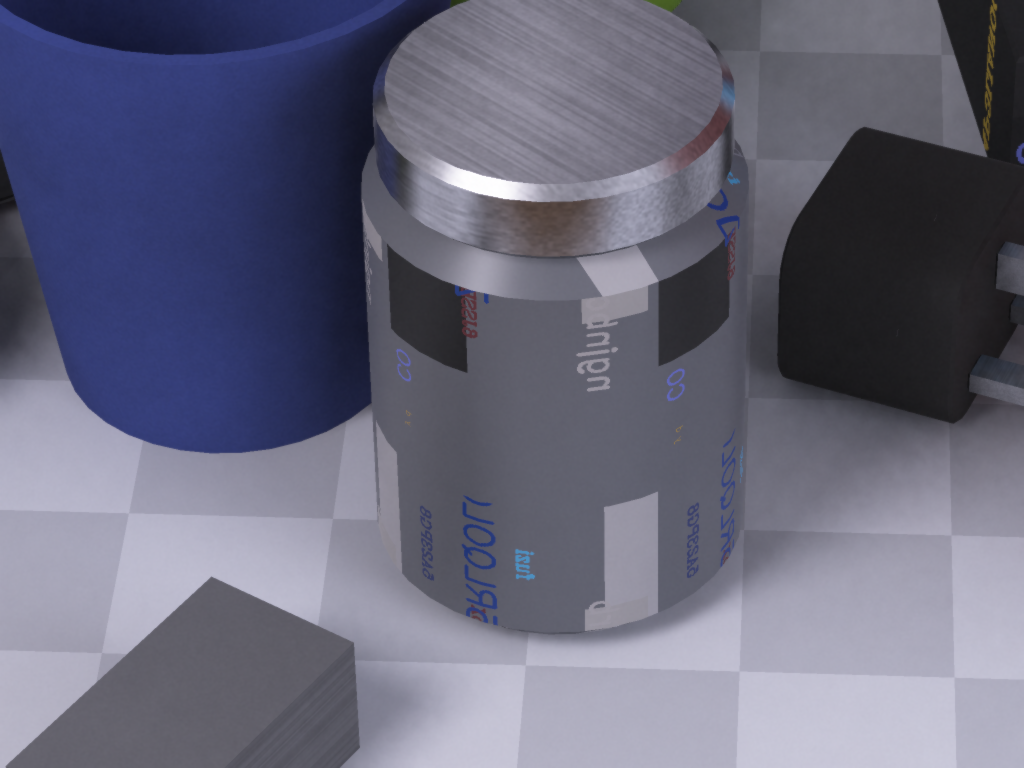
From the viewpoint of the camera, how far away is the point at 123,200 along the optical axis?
76.9 centimetres

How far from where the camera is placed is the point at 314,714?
2.416 feet

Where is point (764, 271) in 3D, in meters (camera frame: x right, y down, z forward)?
(0.048, -0.021, 0.853)

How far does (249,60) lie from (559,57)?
0.052 metres

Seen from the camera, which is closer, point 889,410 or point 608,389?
point 608,389

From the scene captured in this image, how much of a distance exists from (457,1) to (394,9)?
131 millimetres

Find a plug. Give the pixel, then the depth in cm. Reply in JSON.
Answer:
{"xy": [906, 278], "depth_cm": 79.7}

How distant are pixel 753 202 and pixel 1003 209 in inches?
2.96

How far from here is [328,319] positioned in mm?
797

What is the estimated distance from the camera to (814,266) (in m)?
0.802

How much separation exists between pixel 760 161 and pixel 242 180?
15.0 centimetres

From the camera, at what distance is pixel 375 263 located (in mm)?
741

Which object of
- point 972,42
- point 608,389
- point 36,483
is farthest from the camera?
point 972,42

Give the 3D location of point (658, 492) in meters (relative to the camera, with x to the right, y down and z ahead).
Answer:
(0.025, 0.018, 0.753)

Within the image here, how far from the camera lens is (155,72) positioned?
0.744 m

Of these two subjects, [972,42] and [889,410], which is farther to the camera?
[972,42]

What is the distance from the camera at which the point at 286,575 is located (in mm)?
788

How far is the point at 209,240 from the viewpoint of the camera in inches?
30.45
